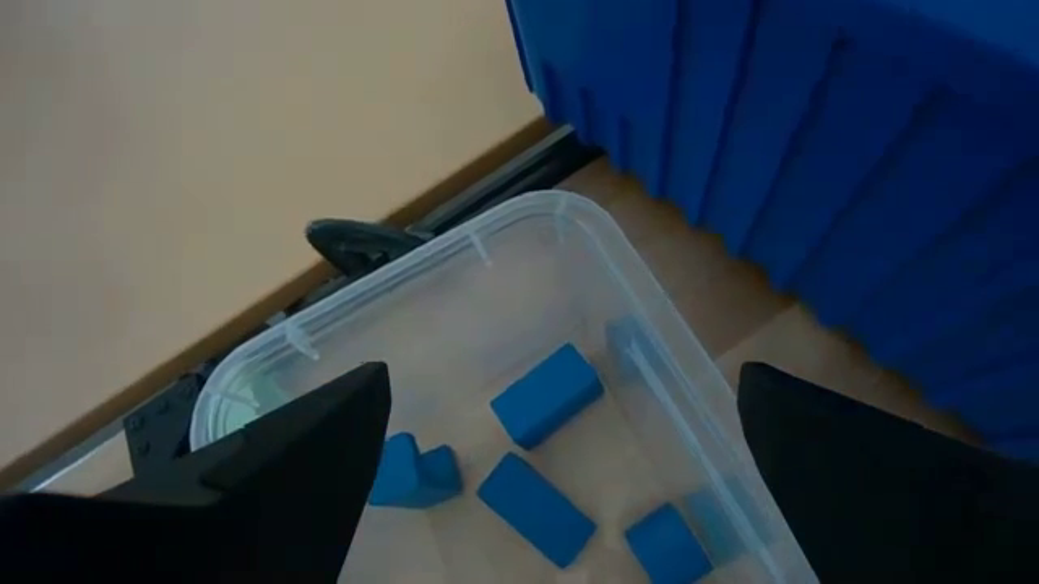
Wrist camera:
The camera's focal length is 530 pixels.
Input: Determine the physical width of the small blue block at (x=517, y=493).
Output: 3.1cm.
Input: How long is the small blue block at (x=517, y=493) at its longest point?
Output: 6.5cm.
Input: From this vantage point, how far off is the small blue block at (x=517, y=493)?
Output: 30.0cm.
